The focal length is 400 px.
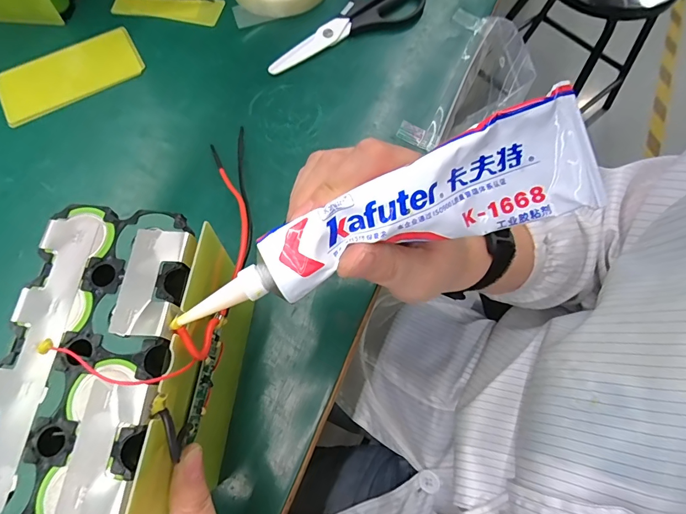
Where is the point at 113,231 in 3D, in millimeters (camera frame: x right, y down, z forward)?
(-109, -12, 182)

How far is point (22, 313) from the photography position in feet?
0.54

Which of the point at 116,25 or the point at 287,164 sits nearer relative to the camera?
the point at 287,164

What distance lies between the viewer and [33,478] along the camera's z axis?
5.70 inches

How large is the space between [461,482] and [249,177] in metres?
0.29

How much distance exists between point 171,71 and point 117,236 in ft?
0.96

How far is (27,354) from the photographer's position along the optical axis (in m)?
0.16

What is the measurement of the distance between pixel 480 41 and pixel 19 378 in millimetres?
477

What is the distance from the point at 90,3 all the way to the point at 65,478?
19.40 inches

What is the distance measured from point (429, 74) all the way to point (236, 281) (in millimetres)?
338

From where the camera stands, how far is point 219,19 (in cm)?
42.5

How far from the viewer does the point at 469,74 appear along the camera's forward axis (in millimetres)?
426

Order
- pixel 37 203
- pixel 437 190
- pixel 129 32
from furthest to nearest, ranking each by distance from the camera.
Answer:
pixel 129 32
pixel 37 203
pixel 437 190

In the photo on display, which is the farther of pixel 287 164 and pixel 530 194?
pixel 287 164

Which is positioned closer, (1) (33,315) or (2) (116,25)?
(1) (33,315)

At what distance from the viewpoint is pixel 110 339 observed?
0.17 m

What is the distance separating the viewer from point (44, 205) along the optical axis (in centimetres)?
33.8

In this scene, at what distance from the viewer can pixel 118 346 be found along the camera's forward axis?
164 millimetres

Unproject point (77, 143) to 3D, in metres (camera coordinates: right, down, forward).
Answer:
(-0.250, -0.106, 0.358)

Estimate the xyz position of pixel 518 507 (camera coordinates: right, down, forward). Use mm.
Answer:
(102, 147, 242)

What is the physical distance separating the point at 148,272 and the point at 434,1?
42.9 cm

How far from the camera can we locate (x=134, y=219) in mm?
185

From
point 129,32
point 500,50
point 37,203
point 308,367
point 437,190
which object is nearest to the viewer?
point 437,190
